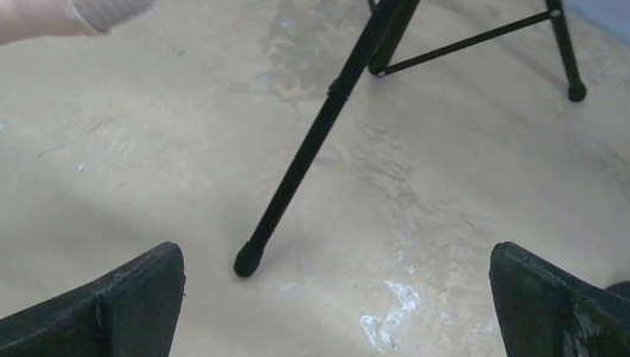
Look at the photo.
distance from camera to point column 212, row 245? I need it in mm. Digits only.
414
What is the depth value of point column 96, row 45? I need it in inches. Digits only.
18.7
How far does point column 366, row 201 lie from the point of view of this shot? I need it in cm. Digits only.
45.5
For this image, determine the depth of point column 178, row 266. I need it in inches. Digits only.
5.8
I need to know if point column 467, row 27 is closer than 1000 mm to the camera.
Yes.
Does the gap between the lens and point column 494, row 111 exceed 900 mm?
No.
